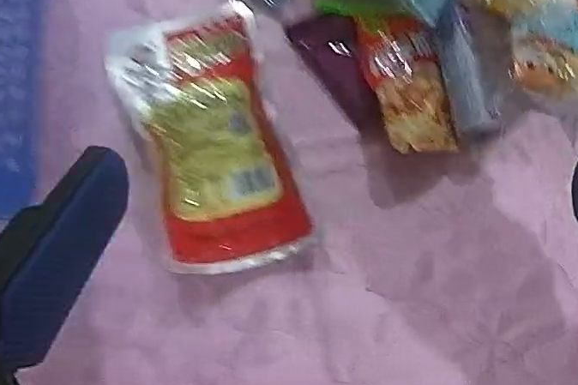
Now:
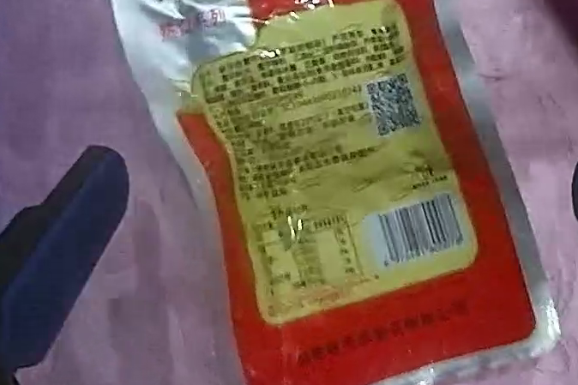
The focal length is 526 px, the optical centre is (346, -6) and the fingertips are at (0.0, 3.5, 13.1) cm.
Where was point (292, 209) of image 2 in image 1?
[193, 169]
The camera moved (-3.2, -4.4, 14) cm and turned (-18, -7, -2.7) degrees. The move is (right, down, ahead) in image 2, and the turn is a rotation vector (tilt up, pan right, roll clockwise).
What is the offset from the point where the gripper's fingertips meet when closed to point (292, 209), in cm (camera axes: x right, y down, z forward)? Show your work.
In image 1: (193, 169)
Lens distortion: noticeable, but triangulation still works here
With the camera's turn undone = (193, 169) rotated by (18, 7, 2.7) degrees = (263, -10)
Disparity in y = -10 - 209 = -219 px
Pixels from centre = -10 - (-6) = -4 px
Depth = (focal length × move down - pixels from centre × move ahead) / disparity = (526 × (-4.4) - (-4) × 14) / (-219) = (-2314.4 - (-56)) / (-219) = -2258.4 / (-219) = 10.3 cm
Right of the camera ≈ -1.1 cm
Down from the camera ≈ 4.5 cm
Offset = (right, down, depth) - fingertips = (-1.1, 4.5, 10.3) - (0.0, 3.5, 13.1) = (-1.1, 1.0, -2.8) cm
Between the fingers? maybe
